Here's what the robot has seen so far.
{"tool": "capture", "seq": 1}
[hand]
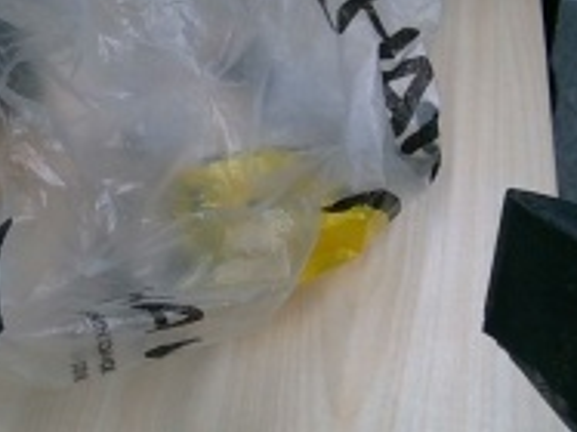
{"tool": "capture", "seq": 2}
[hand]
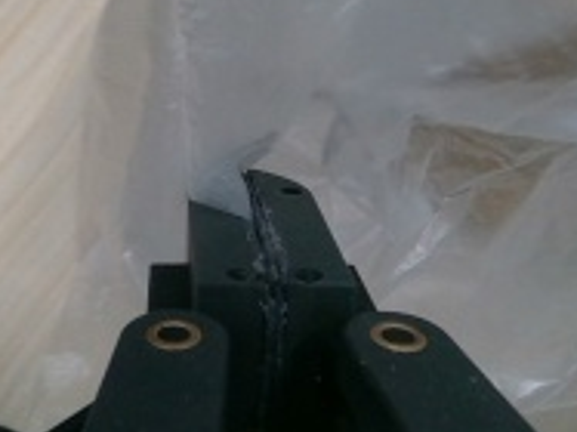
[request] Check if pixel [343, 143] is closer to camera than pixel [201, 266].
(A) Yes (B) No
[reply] (B) No
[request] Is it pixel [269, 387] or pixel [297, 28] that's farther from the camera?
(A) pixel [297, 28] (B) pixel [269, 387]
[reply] (A) pixel [297, 28]
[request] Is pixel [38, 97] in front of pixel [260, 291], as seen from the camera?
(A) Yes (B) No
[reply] (B) No
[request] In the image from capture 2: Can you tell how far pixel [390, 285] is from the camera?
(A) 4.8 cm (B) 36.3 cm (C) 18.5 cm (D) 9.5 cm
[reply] (C) 18.5 cm
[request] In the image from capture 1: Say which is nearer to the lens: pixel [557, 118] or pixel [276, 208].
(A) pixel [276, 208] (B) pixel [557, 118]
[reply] (A) pixel [276, 208]
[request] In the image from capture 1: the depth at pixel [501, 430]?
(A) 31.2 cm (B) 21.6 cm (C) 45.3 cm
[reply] (B) 21.6 cm
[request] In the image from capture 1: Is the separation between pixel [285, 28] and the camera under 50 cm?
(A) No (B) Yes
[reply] (B) Yes
